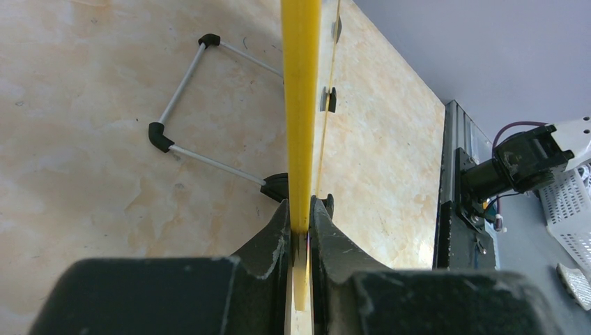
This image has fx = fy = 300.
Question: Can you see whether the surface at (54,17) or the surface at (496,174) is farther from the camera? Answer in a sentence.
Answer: The surface at (496,174) sits farther back.

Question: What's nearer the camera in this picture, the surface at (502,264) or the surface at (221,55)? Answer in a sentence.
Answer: The nearer one is the surface at (221,55).

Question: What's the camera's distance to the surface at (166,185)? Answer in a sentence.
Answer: I'd estimate 8.7 in.

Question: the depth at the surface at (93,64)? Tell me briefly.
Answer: About 9.1 in from the camera.

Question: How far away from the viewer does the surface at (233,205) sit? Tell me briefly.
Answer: Somewhere near 9.8 in.

